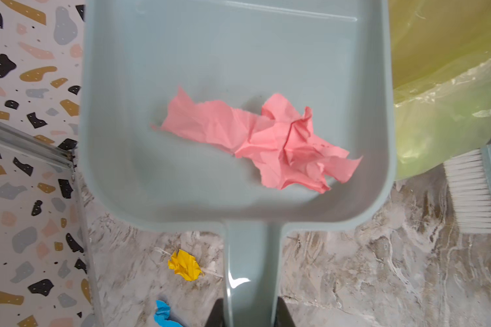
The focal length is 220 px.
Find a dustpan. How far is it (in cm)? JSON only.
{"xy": [235, 48], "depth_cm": 11.1}
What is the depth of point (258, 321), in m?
0.08
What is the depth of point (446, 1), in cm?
18.2
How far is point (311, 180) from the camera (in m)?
0.11
